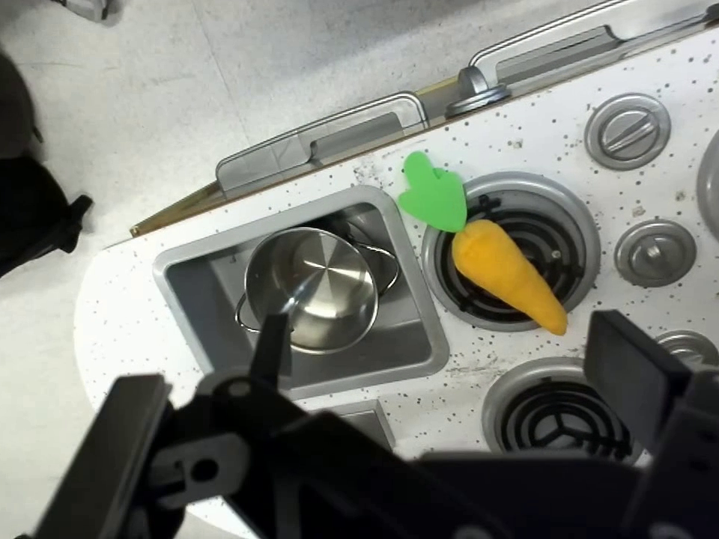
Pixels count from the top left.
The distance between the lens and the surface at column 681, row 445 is 9 cm.
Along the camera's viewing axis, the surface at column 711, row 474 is 9 cm out.
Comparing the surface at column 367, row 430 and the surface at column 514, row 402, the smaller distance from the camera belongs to the surface at column 367, row 430.
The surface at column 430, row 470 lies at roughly 9 cm from the camera.
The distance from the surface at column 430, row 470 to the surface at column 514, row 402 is 42 cm.
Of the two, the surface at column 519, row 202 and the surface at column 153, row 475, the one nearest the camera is the surface at column 153, row 475.
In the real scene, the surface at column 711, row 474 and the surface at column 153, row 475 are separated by 9 cm, point to point.
